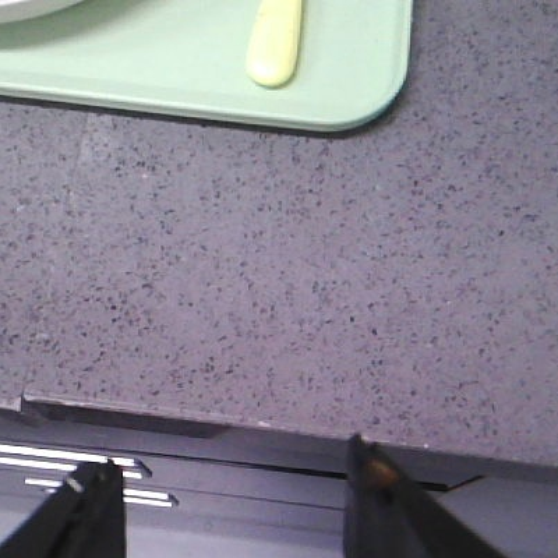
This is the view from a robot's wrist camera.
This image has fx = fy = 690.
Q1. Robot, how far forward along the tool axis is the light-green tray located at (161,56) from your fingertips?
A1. 24.8 cm

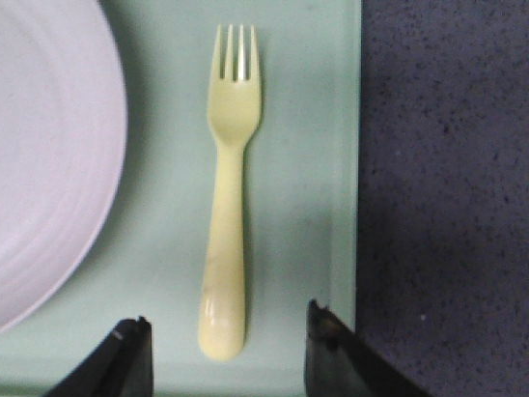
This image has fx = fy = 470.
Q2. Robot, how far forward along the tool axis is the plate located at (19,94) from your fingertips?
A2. 14.8 cm

